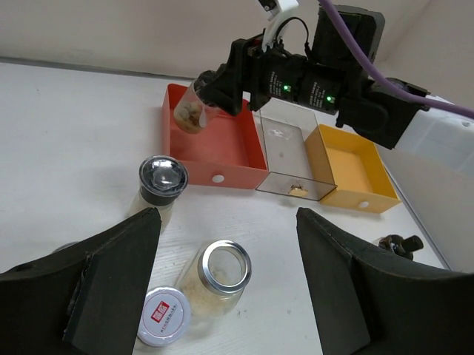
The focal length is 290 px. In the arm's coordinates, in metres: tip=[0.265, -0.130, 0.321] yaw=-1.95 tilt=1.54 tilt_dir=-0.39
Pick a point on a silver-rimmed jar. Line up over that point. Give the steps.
Silver-rimmed jar: pixel (212, 281)
Spot straight below the gripper: (156, 309)
Error right in the image ≈ 0.059 m
Error up in the image ≈ 0.034 m
Image right, in the arm's axes = (cos(yaw), sin(yaw)) = (cos(-1.95), sin(-1.95)) = (-0.370, -0.929)
Image up, in the arm's axes = (-sin(yaw), cos(yaw)) = (0.929, -0.370)
Move = error right · image right + error up · image up = 0.059 · (-0.370, -0.929) + 0.034 · (0.929, -0.370) = (0.010, -0.067) m
New position = tip + move = (0.265, -0.130) + (0.010, -0.067) = (0.275, -0.197) m
Length of the move = √(0.010² + (-0.067)²) = 0.068 m
Lined up before the move (within 0.02 m)? 0.068 ≥ 0.02, so no
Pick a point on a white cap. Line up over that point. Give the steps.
White cap: pixel (165, 319)
Spot straight below the gripper: (156, 309)
Error right in the image ≈ 0.011 m
Error up in the image ≈ -0.009 m
Image right, in the arm's axes = (cos(yaw), sin(yaw)) = (cos(-1.95), sin(-1.95)) = (-0.370, -0.929)
Image up, in the arm's axes = (-sin(yaw), cos(yaw)) = (0.929, -0.370)
Move = error right · image right + error up · image up = 0.011 · (-0.370, -0.929) + (-0.009) · (0.929, -0.370) = (-0.012, -0.007) m
New position = tip + move = (0.265, -0.130) + (-0.012, -0.007) = (0.253, -0.137) m
Length of the move = √((-0.012)² + (-0.007)²) = 0.014 m
Lined up before the move (within 0.02 m)? 0.014 < 0.02, so yes
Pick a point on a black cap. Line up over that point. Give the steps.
Black cap: pixel (164, 175)
Spot straight below the gripper: (156, 309)
Error right in the image ≈ -0.021 m, after correcting for the viewing angle (in raw pixels, the point is right of the landing spot)
Error up in the image ≈ 0.145 m
Image right, in the arm's axes = (cos(yaw), sin(yaw)) = (cos(-1.95), sin(-1.95)) = (-0.370, -0.929)
Image up, in the arm's axes = (-sin(yaw), cos(yaw)) = (0.929, -0.370)
Move = error right · image right + error up · image up = -0.021 · (-0.370, -0.929) + 0.145 · (0.929, -0.370) = (0.142, -0.034) m
New position = tip + move = (0.265, -0.130) + (0.142, -0.034) = (0.407, -0.164) m
Length of the move = √(0.142² + (-0.034)²) = 0.146 m
Lined up before the move (within 0.02 m)? 0.146 ≥ 0.02, so no
